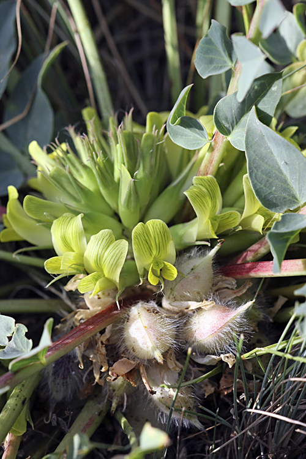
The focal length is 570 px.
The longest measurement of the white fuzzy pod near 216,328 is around 0.9 in.
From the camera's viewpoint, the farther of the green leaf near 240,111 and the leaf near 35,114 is the leaf.
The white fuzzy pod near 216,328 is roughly 0.6 in across.
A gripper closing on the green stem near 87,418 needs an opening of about 0.3 in.
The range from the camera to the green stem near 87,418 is 7.3 in.
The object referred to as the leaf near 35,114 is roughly 1.6 in long.
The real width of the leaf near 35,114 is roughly 0.8 in.
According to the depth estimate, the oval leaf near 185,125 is 6.7 in from the camera.
